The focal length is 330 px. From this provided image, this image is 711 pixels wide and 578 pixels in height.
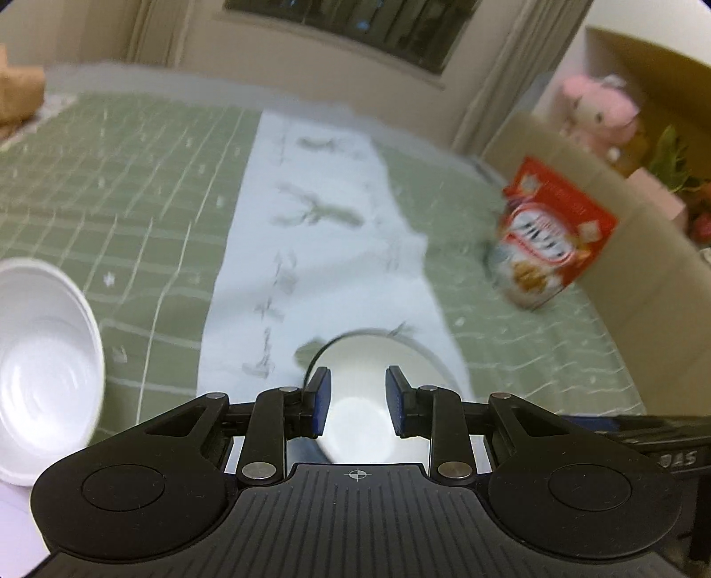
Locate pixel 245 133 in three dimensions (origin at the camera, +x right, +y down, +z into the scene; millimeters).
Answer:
(-238, -343, 628)

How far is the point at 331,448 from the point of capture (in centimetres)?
26.4

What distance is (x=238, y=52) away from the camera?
1458 mm

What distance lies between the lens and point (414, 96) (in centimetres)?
176.5

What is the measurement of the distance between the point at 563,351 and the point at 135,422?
62.3cm

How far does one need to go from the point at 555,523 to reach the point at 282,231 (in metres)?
0.441

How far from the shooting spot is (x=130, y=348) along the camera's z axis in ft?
0.792

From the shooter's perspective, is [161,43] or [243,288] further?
[161,43]

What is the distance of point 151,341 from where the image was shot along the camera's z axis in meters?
0.256

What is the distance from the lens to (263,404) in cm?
9.1

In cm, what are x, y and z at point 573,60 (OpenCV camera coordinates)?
(89.7, -96.3, 89.4)

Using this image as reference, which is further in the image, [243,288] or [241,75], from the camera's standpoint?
[241,75]

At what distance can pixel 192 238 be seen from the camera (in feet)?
1.172

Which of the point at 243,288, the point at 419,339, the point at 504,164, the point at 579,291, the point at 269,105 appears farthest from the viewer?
the point at 504,164

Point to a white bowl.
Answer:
(40,373)

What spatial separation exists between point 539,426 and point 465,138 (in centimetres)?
210.5

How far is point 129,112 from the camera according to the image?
1.754 feet

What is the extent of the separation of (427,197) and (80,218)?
2.204ft
